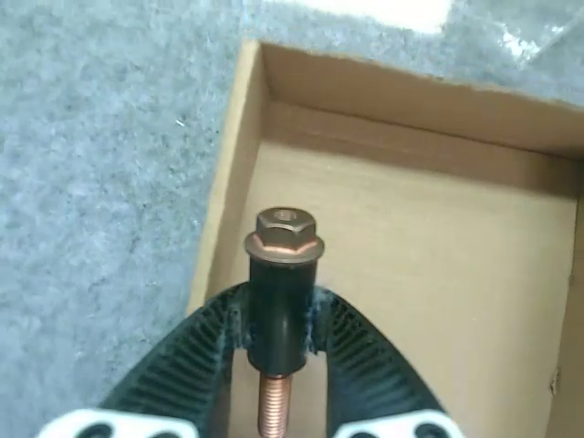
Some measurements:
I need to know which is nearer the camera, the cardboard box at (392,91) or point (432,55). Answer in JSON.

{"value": "cardboard box at (392,91)"}

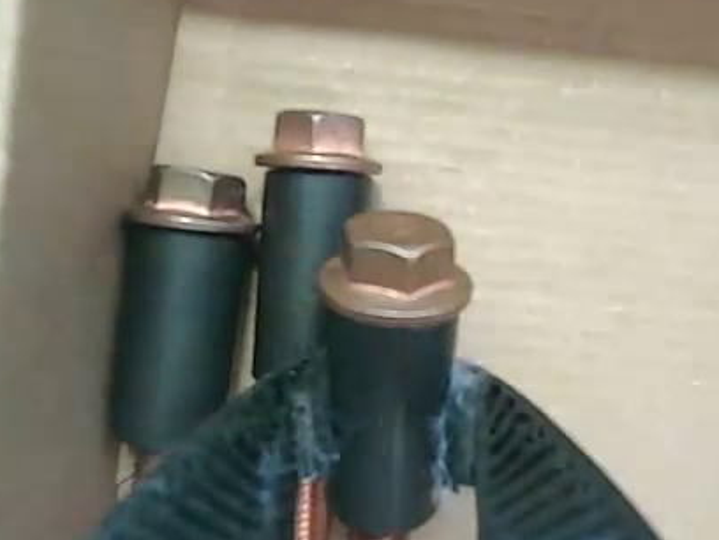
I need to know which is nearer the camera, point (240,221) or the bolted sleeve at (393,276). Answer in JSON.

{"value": "bolted sleeve at (393,276)"}

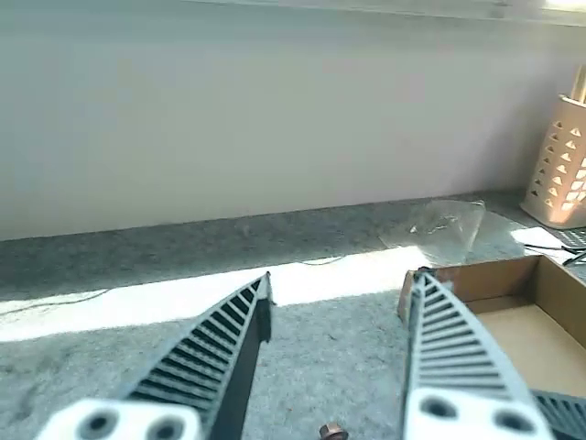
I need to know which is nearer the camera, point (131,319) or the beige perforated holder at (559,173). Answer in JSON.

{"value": "point (131,319)"}

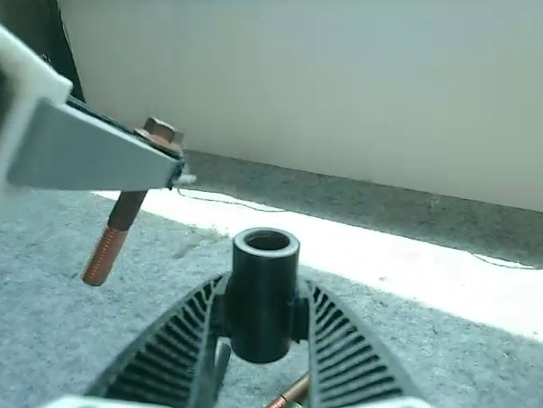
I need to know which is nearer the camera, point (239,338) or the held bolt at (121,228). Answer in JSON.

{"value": "point (239,338)"}

